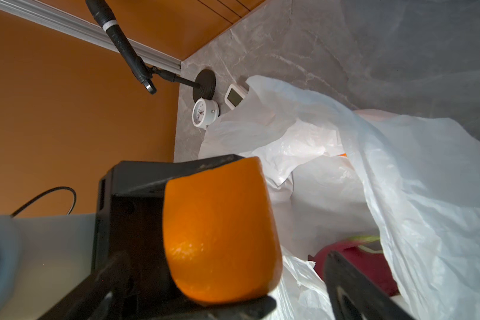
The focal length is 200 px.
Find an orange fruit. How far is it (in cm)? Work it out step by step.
Pixel: (221, 244)
Edge pixels: (164, 247), (274, 222)
Size in pixels = √((274 − 164)² + (247 − 222)²) = 113 px
True size ≈ 5.0 cm
Depth = focal length × true size ÷ size in pixels = 200 × 5.0 ÷ 113 = 8.8 cm
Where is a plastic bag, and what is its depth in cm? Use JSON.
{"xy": [432, 217], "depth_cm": 13.5}
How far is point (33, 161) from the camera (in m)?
0.561
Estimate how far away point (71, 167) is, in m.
0.611
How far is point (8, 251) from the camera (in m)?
0.081
